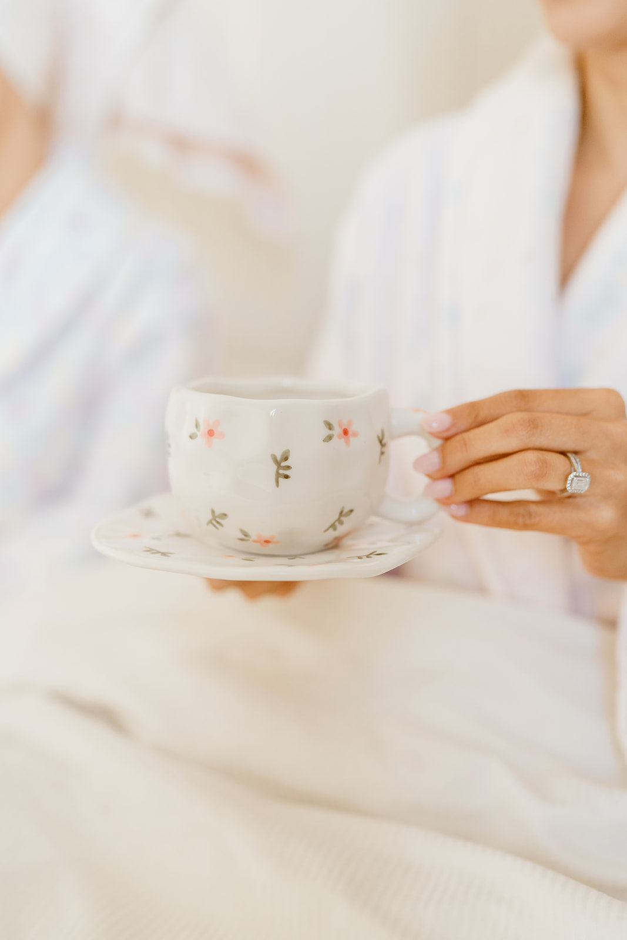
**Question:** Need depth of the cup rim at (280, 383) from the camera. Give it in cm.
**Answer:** 50.5

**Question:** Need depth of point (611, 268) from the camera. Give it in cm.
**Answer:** 61.8

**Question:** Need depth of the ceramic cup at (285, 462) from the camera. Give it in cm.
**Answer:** 43.3

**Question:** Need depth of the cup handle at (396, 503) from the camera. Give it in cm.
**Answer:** 49.4

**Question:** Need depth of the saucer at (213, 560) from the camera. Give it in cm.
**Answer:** 43.3

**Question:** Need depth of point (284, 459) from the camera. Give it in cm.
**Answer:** 43.3

